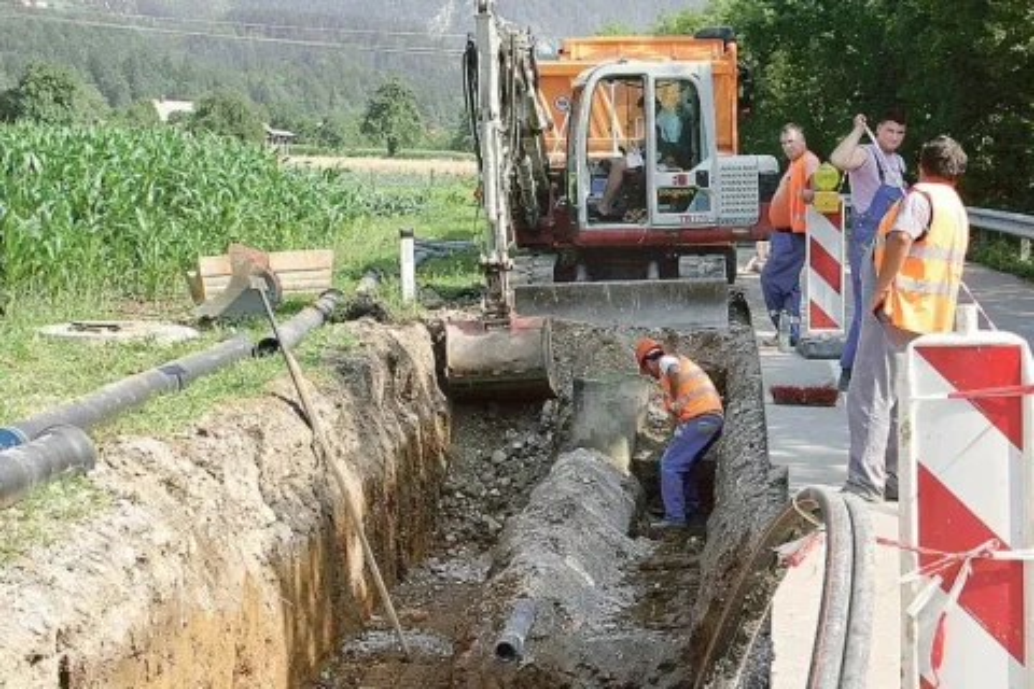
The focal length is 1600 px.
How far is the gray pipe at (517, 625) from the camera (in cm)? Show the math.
Edge pixels: (527, 596), (505, 660)
Actual size ≈ 33.1 cm
Apparent size = √((527 − 505)² + (660 − 596)²) = 68 px
Depth = focal length × actual size ÷ apparent size = 1600 × 33.1 ÷ 68 = 778.8 cm
